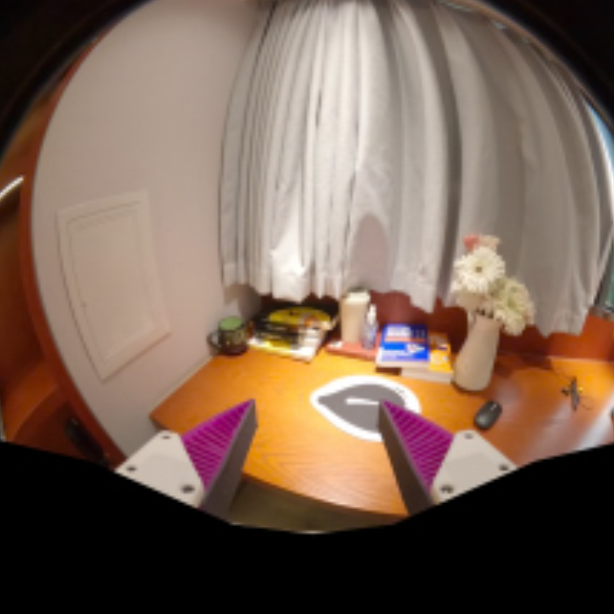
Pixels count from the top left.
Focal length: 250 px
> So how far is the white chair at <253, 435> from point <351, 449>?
I can't answer that: there isn't a white chair in the photo.
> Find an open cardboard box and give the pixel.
I don't see any open cardboard box in this image.
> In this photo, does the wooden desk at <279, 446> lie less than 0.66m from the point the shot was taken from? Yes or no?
Yes.
